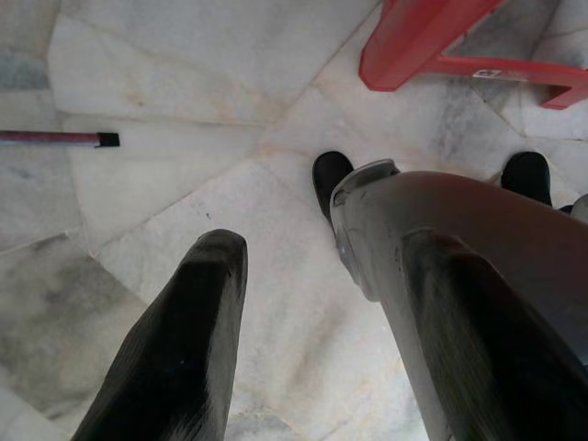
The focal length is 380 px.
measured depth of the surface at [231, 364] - 0.082 m.
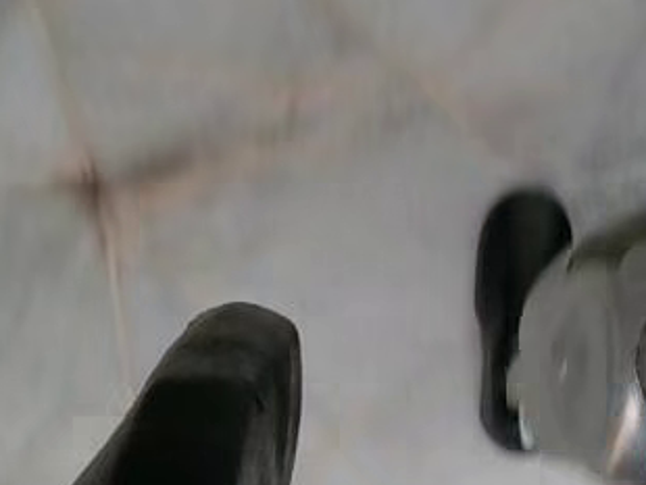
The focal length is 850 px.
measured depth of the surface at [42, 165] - 0.645 m.
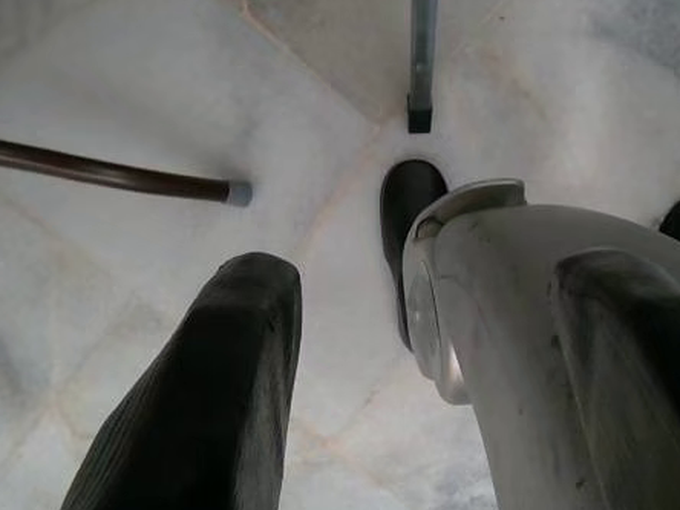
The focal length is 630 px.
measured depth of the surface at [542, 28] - 0.589 m.
